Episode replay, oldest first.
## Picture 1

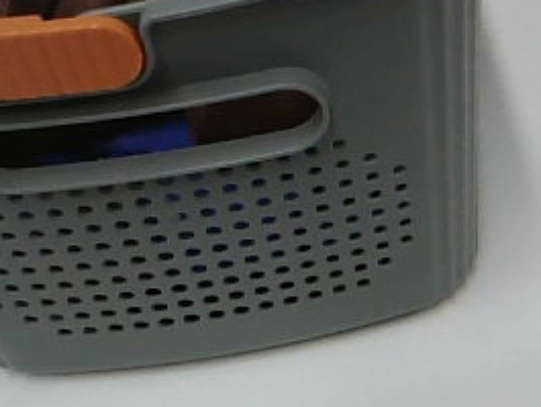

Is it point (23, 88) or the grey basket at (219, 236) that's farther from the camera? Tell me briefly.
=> The grey basket at (219, 236), it's more distant.
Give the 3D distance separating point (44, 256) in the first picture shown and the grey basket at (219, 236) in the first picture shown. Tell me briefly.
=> I get 6.5 cm.
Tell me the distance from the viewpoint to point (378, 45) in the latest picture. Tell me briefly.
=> I'd estimate 32.6 cm.
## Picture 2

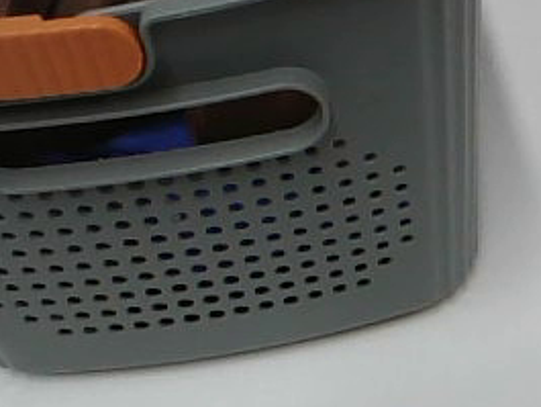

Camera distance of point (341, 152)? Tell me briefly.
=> That's 36.0 cm.
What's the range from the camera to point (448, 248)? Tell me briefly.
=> Maybe 41.8 cm.
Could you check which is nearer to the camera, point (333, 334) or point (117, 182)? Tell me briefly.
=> Point (117, 182) is in front.
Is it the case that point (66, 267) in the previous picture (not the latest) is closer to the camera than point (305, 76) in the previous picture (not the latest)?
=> Nope
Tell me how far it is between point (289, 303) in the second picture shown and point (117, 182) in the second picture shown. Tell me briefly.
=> Roughly 10.0 cm in a straight line.
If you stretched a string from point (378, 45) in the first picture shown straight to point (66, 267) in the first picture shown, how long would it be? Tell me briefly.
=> I get 15.1 cm.
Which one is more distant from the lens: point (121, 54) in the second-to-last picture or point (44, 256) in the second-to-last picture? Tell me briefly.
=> Point (44, 256) in the second-to-last picture is more distant.
